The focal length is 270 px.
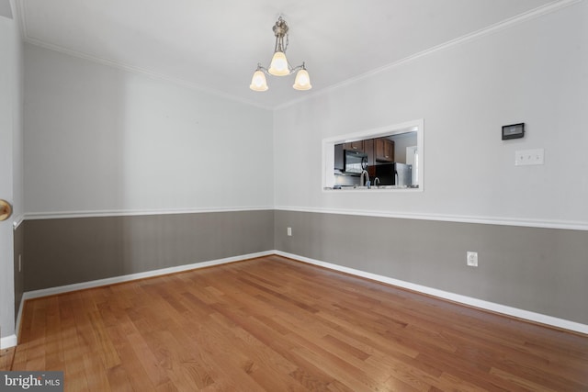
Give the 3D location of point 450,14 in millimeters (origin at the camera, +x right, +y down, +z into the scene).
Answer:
(1271, -1476, 2188)

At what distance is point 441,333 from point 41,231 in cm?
364

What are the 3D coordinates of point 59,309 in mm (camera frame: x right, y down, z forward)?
(-2048, 994, 2352)

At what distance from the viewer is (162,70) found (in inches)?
125

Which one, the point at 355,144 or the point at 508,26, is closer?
the point at 508,26

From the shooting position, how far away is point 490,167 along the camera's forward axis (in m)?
2.38

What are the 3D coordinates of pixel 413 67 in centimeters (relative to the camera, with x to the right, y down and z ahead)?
(128, -137, 287)

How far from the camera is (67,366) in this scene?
1583 mm

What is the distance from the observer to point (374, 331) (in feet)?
6.60

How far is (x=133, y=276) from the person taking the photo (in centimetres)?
315

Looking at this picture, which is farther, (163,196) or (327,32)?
(163,196)

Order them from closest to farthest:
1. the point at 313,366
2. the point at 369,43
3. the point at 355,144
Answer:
the point at 313,366 → the point at 369,43 → the point at 355,144

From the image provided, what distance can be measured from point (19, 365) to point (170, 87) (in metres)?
3.01

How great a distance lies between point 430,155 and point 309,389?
7.74 ft

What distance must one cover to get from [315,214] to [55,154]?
3023 mm

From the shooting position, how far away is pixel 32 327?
2037 millimetres

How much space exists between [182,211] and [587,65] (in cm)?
411

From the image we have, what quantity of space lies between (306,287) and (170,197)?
2.04m

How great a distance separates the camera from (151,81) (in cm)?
328

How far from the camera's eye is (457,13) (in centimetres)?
217

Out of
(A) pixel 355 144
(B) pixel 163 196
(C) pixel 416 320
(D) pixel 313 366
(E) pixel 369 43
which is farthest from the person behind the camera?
(A) pixel 355 144

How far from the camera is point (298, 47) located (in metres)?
2.67
